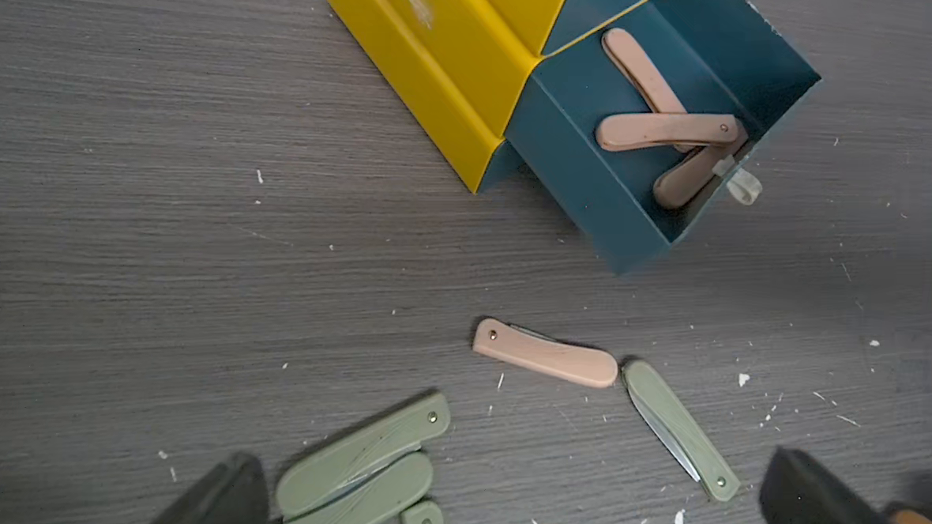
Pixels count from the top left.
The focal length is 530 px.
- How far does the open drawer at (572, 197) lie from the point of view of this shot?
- 30.6 cm
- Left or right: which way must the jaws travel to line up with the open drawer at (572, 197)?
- Right
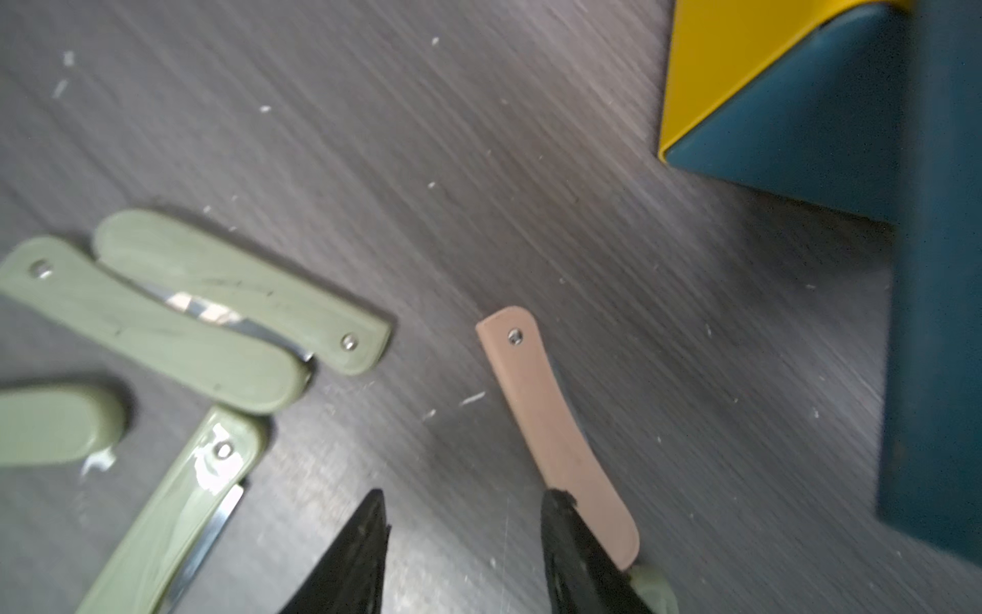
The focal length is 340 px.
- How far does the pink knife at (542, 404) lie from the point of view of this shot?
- 13.2 cm
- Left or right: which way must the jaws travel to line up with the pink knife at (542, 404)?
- Right
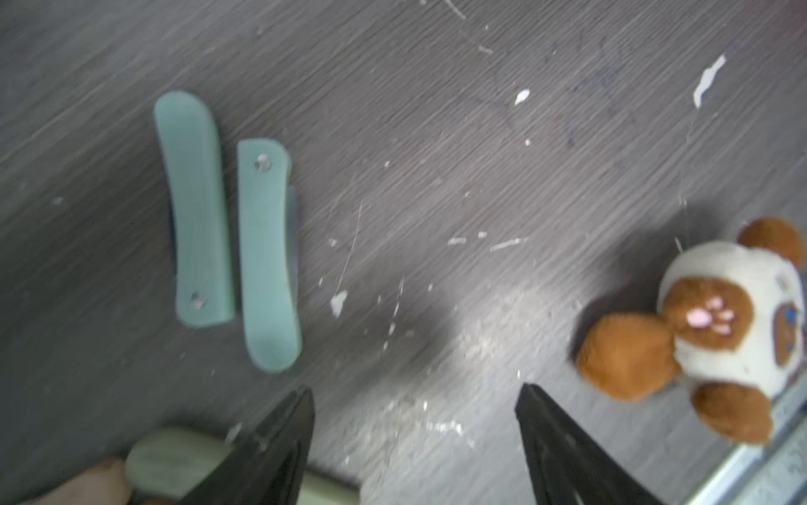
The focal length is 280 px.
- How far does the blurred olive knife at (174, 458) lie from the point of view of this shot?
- 11.6 cm
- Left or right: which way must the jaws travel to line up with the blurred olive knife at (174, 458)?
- Left
